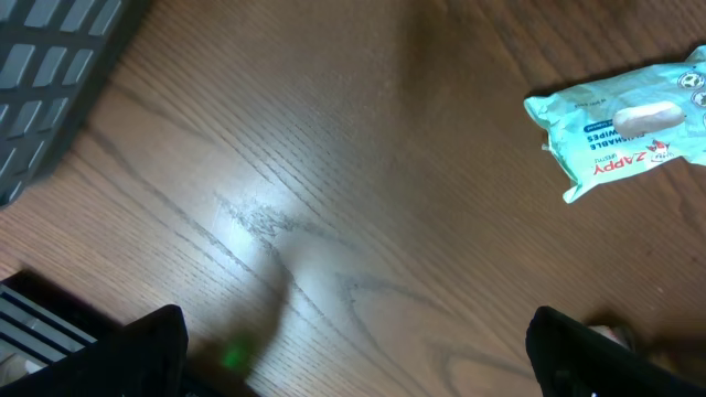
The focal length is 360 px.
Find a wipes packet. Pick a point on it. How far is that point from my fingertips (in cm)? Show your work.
Where the fingertips would meet: pixel (351, 326), depth ≈ 9.5 cm
Wipes packet: pixel (658, 93), depth ≈ 23.9 cm
Forward = object depth - fingertip depth = 23.9 - 9.5 = 14.4 cm
Right of the fingertips ≈ 20.6 cm
Down from the fingertips ≈ -10.6 cm
Distance = √(forward² + right² + down²) = √(14.4² + 20.6² + (-10.6)²) = 27.3 cm
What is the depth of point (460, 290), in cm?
31.3
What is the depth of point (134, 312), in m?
0.326
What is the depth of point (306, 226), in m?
0.300
